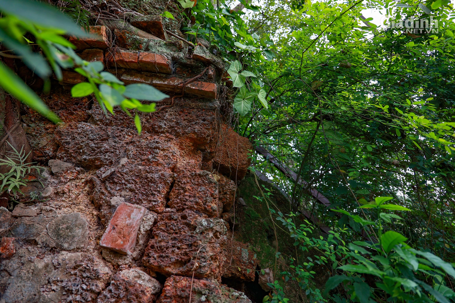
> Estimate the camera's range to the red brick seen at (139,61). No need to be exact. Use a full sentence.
Judging by eye, the red brick seen at (139,61) is 110 cm from the camera.
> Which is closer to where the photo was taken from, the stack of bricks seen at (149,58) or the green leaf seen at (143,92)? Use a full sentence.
The nearer to the camera, of the stack of bricks seen at (149,58) and the green leaf seen at (143,92), is the green leaf.
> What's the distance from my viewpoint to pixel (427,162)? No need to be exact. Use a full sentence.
In this image, the depth of pixel (427,162) is roughly 136 cm.
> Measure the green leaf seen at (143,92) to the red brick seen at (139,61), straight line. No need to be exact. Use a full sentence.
Going straight from the green leaf seen at (143,92) to the red brick seen at (139,61) covers 70 cm.
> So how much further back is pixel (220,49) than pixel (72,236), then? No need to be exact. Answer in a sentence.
The depth of pixel (220,49) minus the depth of pixel (72,236) comes out to 51 cm.
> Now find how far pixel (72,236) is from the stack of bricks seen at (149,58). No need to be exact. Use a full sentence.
The Euclidean distance from the stack of bricks seen at (149,58) to pixel (72,236) measures 65 cm.
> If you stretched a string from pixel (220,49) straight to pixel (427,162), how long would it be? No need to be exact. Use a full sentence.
Taking depth into account, pixel (220,49) and pixel (427,162) are 106 cm apart.
